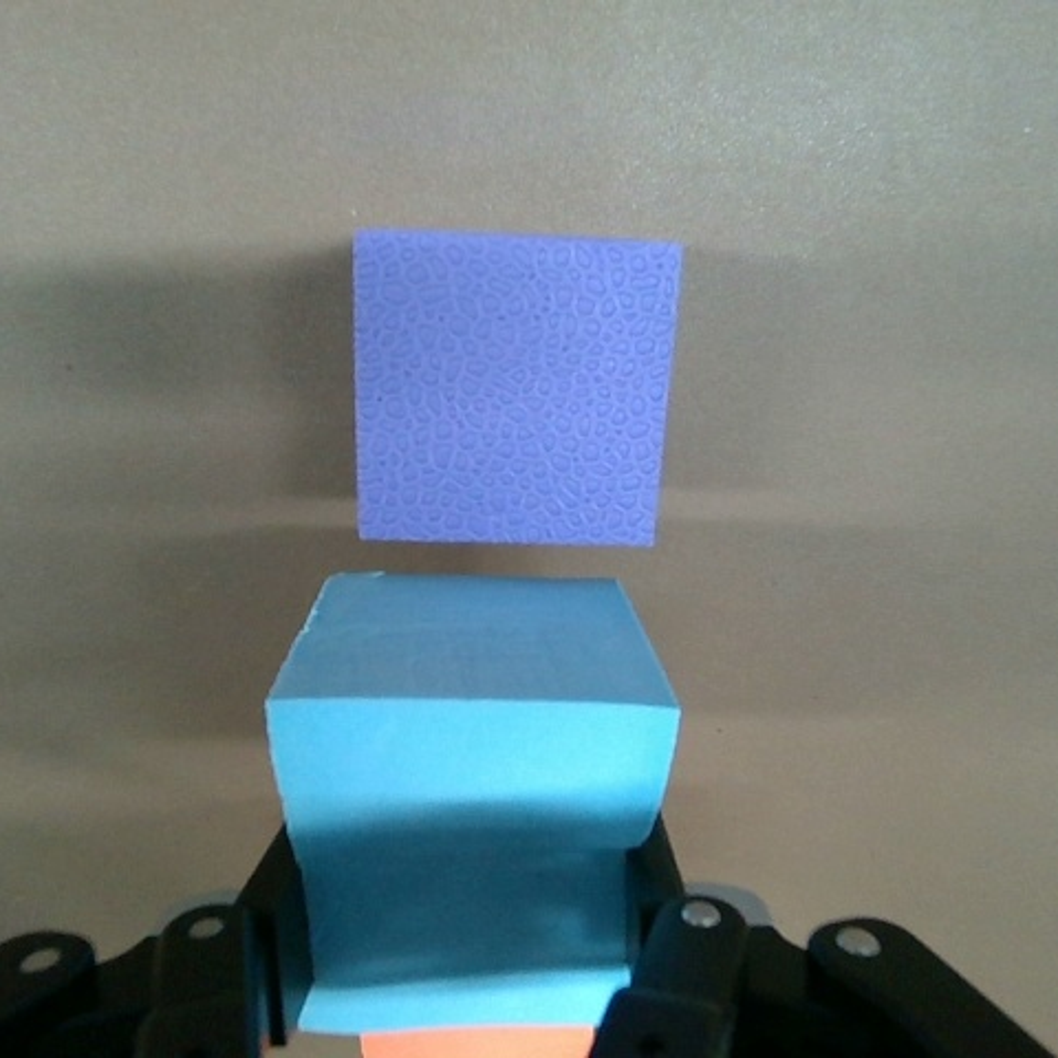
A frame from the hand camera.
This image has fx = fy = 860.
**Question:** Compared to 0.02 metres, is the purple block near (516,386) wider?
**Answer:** Yes.

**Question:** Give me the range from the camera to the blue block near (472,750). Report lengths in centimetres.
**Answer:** 12.7

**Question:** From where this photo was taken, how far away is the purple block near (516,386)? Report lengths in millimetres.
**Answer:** 157

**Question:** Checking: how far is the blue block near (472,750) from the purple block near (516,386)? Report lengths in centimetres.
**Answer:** 6.6

